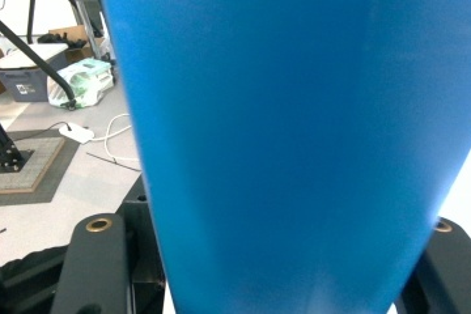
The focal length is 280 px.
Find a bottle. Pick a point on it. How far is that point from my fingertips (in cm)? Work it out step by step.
Where the fingertips would meet: at (244, 178), depth ≈ 11.2 cm
Bottle: at (292, 131), depth ≈ 4.3 cm
Ahead = object depth − fingertip depth = 4.3 − 11.2 = -6.9 cm
Right of the fingertips ≈ 0.2 cm
Down from the fingertips ≈ -1.2 cm
Distance = √(ahead² + right² + down²) = √((-6.9)² + 0.2² + (-1.2)²) = 7.0 cm
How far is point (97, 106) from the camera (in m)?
2.142
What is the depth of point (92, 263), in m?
0.063
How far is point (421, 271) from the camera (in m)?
0.065
